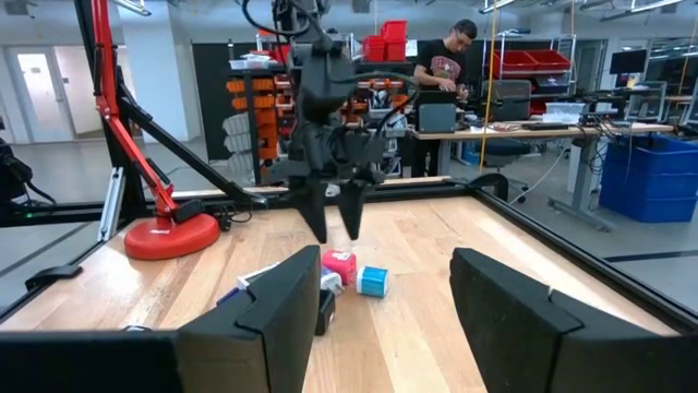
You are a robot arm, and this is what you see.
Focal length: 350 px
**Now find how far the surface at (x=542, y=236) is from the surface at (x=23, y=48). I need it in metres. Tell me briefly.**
They're about 6.30 m apart.

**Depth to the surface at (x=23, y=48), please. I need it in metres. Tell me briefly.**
4.51 m, roughly.

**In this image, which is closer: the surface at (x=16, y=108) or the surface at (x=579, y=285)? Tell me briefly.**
The surface at (x=579, y=285) is closer to the camera.

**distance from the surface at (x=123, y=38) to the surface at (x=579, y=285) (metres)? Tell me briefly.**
About 5.91 m.

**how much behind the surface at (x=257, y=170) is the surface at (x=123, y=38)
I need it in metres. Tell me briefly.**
The surface at (x=123, y=38) sits 2.08 m further back.

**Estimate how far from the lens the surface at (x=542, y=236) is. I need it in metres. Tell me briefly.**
I'd estimate 0.56 m.

